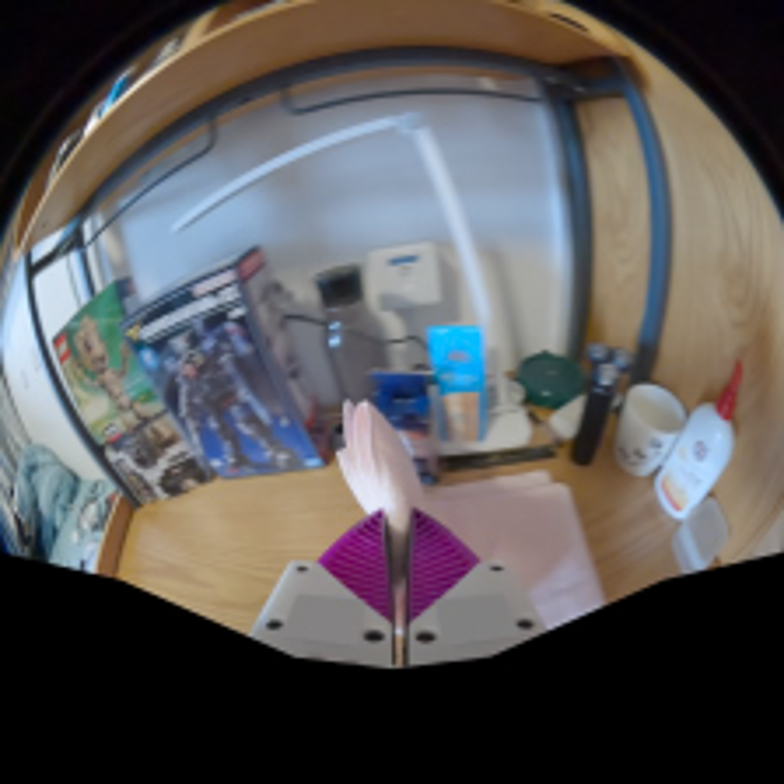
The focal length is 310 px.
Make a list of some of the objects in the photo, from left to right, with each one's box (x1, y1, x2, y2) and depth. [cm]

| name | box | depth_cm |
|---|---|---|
| blue model kit box | [126, 248, 326, 480] | 29.7 |
| white desk lamp | [172, 112, 532, 455] | 40.1 |
| blue small box | [371, 371, 438, 486] | 34.8 |
| pink cloth | [424, 476, 606, 630] | 28.5 |
| dark green round container | [518, 350, 584, 410] | 44.3 |
| black cylindrical bottle | [570, 364, 620, 466] | 25.9 |

